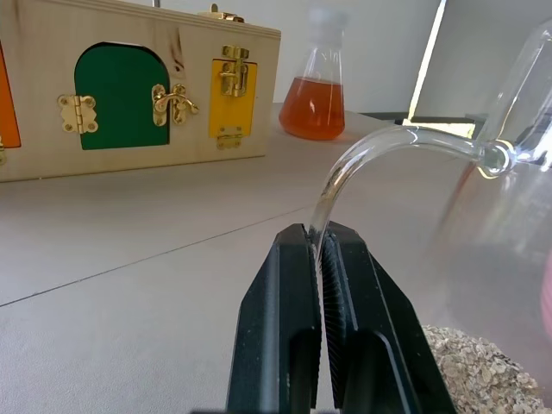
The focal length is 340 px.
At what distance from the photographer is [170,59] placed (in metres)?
0.26

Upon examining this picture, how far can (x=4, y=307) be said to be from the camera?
14.0 cm

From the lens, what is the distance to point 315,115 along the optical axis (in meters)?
0.45

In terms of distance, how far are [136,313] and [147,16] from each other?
201 mm

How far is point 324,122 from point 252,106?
0.16 m

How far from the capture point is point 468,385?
0.12 m

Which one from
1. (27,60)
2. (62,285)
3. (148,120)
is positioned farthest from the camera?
(148,120)

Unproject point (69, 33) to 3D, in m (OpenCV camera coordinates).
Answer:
(-0.131, -0.111, 0.212)

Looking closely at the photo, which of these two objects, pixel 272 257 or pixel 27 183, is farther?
pixel 27 183

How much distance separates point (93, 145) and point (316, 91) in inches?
11.34

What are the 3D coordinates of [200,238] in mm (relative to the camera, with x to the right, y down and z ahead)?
(-46, 18, 208)

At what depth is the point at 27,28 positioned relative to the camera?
0.20 metres

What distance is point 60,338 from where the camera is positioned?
132 millimetres

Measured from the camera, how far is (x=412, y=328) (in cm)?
6.1

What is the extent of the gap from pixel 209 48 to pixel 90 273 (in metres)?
0.20

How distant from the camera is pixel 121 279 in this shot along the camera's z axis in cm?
16.6

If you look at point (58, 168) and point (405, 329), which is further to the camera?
point (58, 168)

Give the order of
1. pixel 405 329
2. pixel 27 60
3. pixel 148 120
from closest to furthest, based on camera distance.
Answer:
pixel 405 329, pixel 27 60, pixel 148 120

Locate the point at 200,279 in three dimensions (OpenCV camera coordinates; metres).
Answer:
(-0.039, 0.037, 0.175)

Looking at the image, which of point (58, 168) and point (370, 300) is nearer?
point (370, 300)

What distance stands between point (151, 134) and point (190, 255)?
0.435ft

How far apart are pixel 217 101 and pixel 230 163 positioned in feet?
0.20

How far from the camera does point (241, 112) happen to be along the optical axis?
32.2cm
